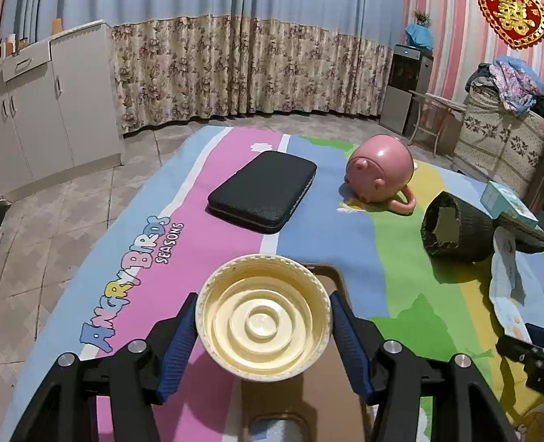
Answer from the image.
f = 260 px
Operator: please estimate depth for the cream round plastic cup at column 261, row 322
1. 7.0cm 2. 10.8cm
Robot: 2
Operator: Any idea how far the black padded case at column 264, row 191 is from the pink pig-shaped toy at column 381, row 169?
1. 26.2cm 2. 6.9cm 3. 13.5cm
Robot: 3
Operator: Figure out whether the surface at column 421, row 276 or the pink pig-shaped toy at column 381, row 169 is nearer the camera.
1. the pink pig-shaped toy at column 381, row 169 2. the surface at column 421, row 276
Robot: 2
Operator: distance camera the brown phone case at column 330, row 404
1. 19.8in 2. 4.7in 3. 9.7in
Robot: 2
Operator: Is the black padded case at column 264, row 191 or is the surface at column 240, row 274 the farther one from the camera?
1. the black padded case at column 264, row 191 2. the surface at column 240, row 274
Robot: 1
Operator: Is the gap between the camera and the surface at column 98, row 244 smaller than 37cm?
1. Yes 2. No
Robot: 1
